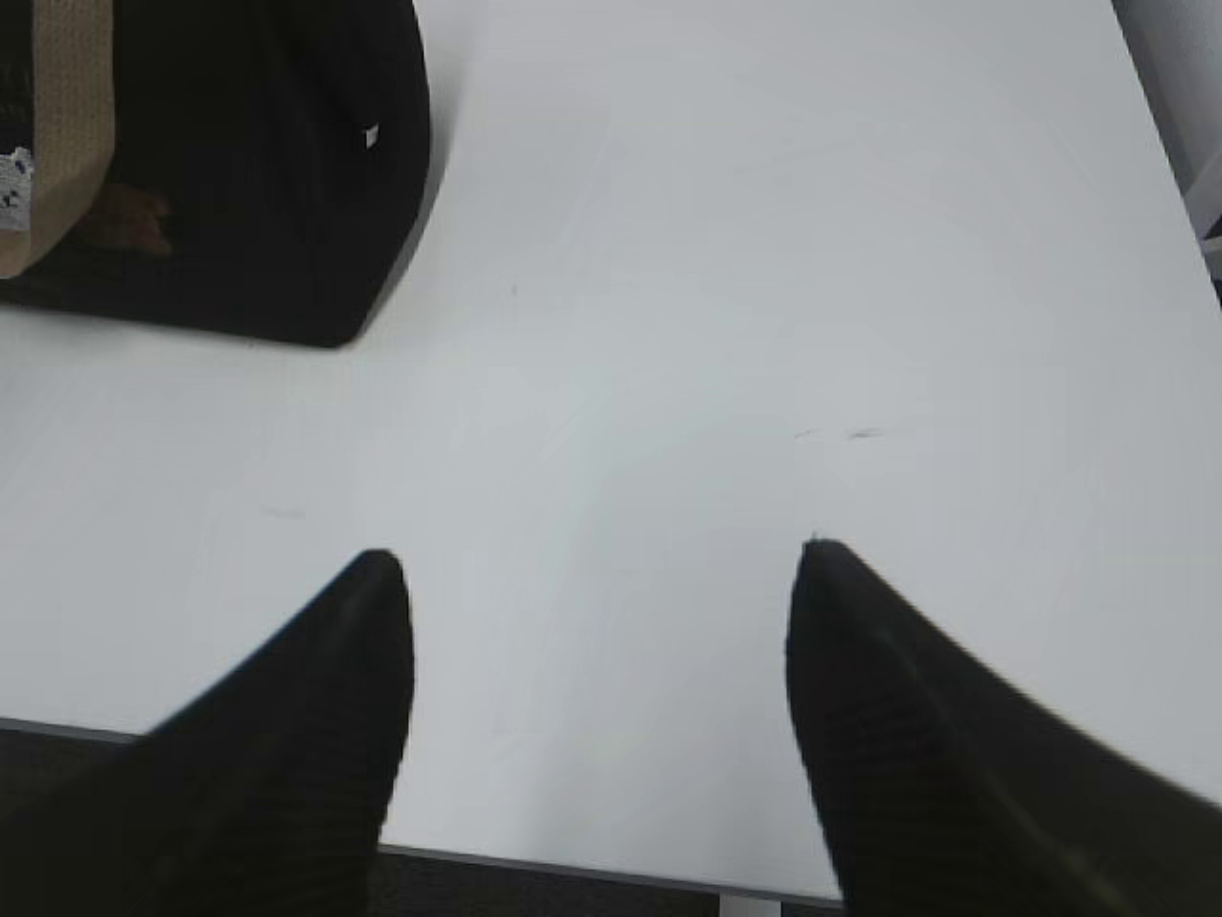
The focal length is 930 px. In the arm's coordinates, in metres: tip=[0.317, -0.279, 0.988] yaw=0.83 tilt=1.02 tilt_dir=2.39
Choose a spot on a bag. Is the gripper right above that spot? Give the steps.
Bag: pixel (231, 161)
Spot straight below the gripper: (580, 884)
Error right in the picture: about -0.133 m
Error up in the picture: about 0.236 m
Picture right, in the arm's axes = (cos(yaw), sin(yaw)) = (cos(0.83), sin(0.83)) = (0.675, 0.738)
Picture up, in the arm's axes = (-sin(yaw), cos(yaw)) = (-0.738, 0.675)
Move = error right * picture right + error up * picture up = -0.133 * (0.675, 0.738) + 0.236 * (-0.738, 0.675) = (-0.264, 0.061) m
Goal = tip + move = (0.317, -0.279) + (-0.264, 0.061) = (0.053, -0.218) m
Length of the move = sqrt((-0.264)^2 + 0.061^2) = 0.271 m
Lined up (within 0.02 m)? 0.271 >= 0.02, so no
